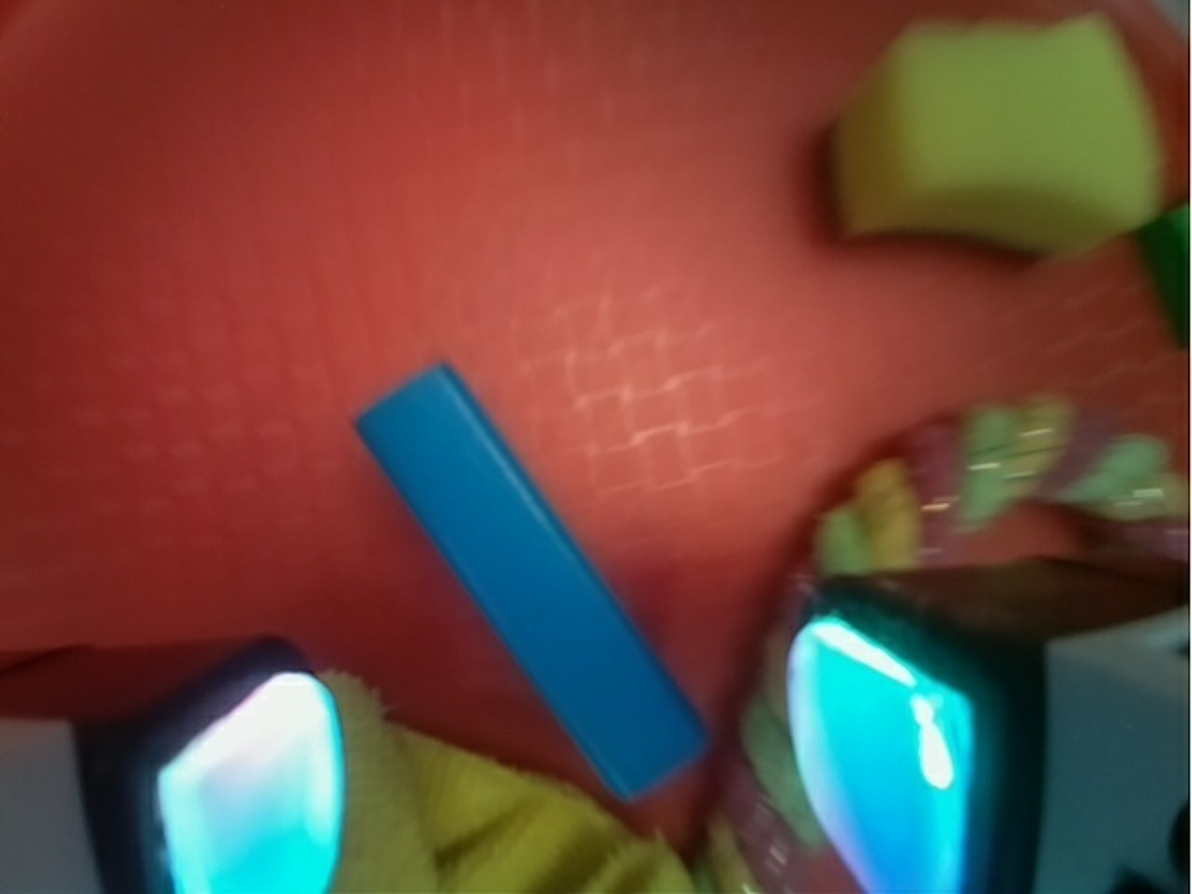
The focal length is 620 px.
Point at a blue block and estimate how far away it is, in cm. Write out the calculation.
Location: (433, 438)
Edges: (398, 391), (669, 775)
Size in the image = sqrt((669 - 398)**2 + (775 - 391)**2) = 470 px
Actual size ~ 7.5 cm
Depth = focal length * actual size / size in the image = 620 * 7.5 / 470 = 9.9 cm
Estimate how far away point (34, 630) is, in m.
0.10
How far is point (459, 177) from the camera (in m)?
0.11
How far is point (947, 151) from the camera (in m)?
0.08
